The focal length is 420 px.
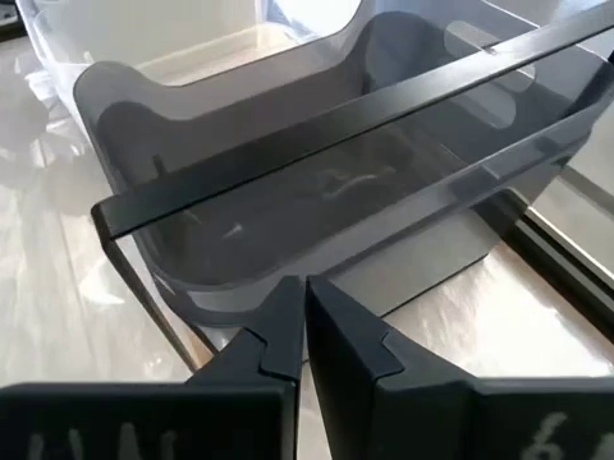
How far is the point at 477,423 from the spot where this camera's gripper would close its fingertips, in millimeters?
73

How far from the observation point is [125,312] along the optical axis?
0.268m

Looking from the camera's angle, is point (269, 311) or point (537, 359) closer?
point (269, 311)

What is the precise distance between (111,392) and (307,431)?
0.217 metres

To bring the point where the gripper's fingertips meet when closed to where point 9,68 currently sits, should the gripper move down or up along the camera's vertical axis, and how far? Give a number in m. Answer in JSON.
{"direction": "up", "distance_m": 0.215}

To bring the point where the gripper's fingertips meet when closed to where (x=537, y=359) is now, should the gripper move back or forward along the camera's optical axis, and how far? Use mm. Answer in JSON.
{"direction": "forward", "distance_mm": 144}

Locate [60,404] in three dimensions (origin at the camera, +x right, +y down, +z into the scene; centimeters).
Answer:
(-2.0, 1.5, 3.3)

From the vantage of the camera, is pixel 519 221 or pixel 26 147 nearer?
pixel 519 221

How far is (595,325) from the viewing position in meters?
0.268

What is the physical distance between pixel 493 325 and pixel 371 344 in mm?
225

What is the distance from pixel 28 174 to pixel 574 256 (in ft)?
1.439

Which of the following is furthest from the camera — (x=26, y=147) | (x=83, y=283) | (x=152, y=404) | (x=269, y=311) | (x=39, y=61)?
(x=39, y=61)

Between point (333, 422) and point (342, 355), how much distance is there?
0.64 inches

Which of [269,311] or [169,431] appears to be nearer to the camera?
[169,431]

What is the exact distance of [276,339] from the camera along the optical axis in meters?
0.070

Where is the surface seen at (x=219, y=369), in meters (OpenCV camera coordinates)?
(-0.013, 0.020, 0.059)

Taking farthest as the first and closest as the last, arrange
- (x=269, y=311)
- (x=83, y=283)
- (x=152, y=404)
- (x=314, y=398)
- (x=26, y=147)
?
(x=26, y=147), (x=83, y=283), (x=314, y=398), (x=269, y=311), (x=152, y=404)

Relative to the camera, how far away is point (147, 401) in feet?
0.109

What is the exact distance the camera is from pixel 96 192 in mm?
337

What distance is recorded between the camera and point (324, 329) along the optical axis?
0.277 ft

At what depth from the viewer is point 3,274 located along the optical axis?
0.939 ft

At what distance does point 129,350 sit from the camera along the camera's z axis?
25.2cm

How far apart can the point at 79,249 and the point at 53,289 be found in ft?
0.117

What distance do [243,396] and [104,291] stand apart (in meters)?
0.281

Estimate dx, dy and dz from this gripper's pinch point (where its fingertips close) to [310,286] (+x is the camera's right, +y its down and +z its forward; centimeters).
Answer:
(-0.1, -0.5, -1.2)

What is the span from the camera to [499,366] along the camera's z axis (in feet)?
0.820

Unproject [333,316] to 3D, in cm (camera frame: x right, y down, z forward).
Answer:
(0.5, 1.7, 8.1)
